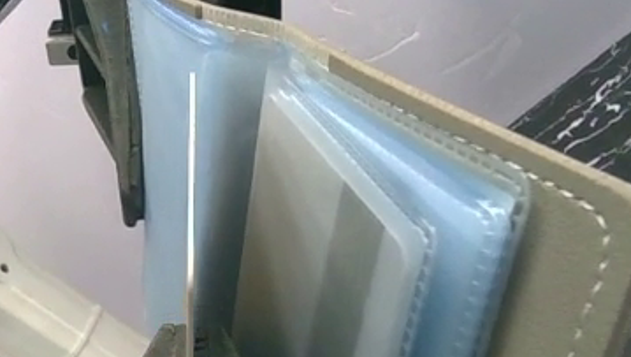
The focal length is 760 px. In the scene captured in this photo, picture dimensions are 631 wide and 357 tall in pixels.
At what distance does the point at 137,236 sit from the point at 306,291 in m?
0.726

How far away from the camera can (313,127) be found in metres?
0.111

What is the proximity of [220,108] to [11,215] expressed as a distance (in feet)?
2.375

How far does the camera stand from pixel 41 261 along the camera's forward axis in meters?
0.804

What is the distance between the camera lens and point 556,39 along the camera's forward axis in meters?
0.822

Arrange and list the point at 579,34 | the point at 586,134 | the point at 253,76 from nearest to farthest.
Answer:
the point at 253,76 < the point at 586,134 < the point at 579,34

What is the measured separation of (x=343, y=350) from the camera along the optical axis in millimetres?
104

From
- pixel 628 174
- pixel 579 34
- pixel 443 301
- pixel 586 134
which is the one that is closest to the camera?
pixel 443 301

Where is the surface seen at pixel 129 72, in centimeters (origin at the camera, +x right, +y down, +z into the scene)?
(-4.8, -2.7, 19.2)

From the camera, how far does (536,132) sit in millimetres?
789

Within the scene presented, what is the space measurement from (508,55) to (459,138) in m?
0.756

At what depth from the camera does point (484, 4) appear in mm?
796

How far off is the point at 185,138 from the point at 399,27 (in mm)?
666

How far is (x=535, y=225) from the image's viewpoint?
0.084m

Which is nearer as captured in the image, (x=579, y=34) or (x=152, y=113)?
(x=152, y=113)

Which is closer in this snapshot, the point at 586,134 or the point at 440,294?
the point at 440,294

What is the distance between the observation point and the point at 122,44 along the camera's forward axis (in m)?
0.194

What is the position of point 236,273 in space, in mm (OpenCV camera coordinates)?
(-14, 17, 136)

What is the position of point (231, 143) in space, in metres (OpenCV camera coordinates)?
(-0.015, -0.006, 0.129)

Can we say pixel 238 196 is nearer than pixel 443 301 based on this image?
No

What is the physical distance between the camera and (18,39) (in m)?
0.719

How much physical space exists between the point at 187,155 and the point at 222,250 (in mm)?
22
